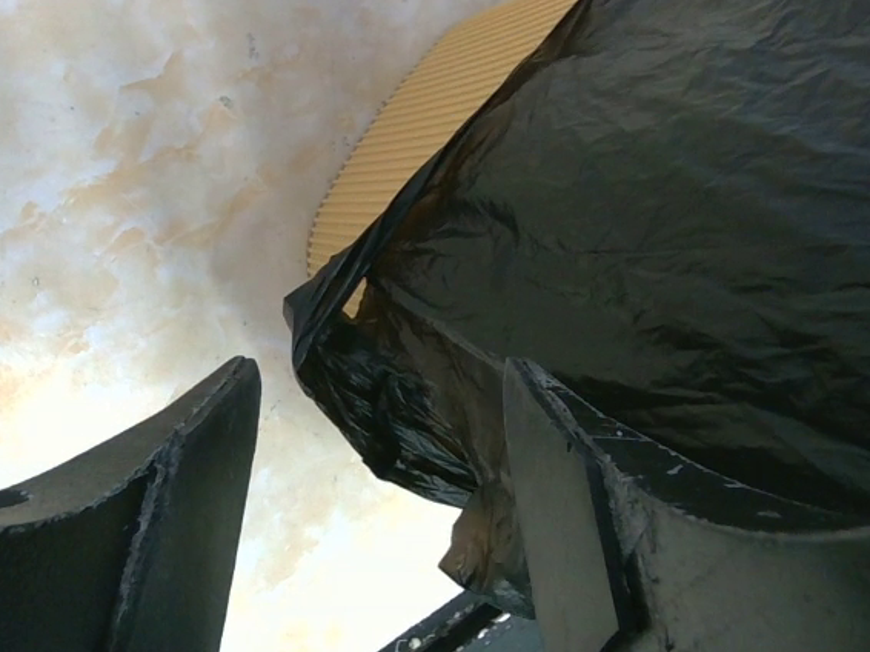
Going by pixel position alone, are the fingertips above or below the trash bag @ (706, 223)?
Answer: below
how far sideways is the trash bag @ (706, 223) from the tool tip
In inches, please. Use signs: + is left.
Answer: -2.7
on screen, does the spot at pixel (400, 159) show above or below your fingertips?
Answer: above
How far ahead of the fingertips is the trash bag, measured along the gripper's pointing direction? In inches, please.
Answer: 0.7
